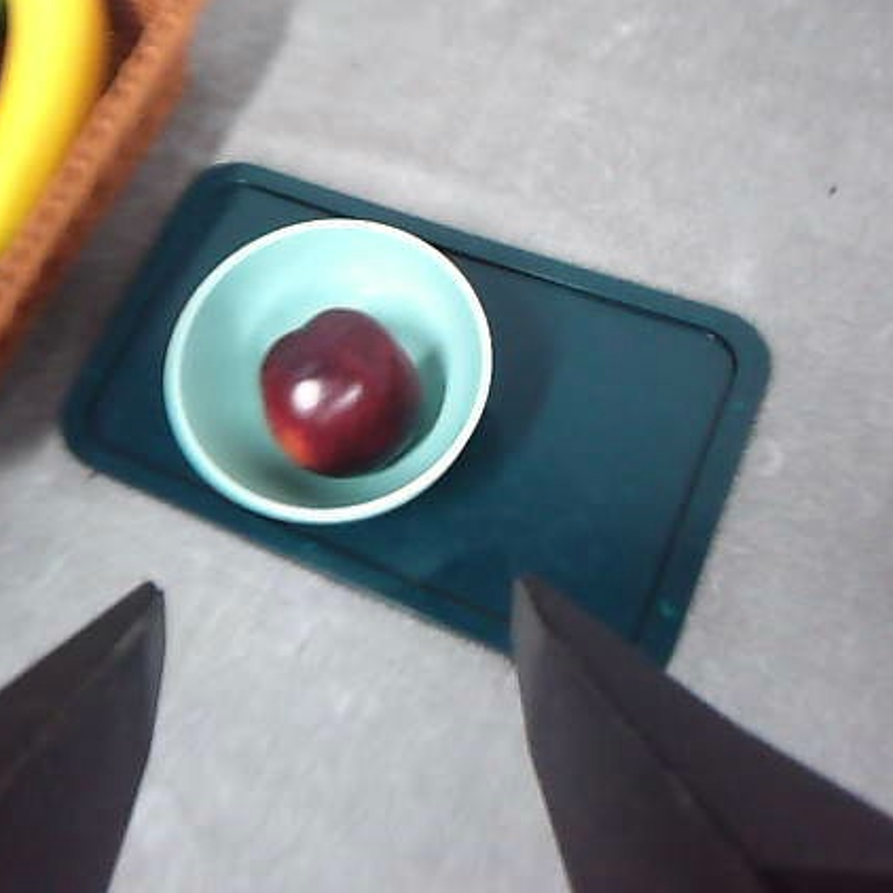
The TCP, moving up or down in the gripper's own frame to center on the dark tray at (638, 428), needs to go 8.1 cm down.
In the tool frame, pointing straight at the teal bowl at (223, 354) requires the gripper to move down.
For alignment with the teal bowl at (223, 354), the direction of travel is left.
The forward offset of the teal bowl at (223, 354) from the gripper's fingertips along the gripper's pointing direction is 25.5 cm.
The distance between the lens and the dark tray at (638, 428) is 37.7 cm.
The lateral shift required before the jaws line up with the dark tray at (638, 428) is 11.9 cm to the right.
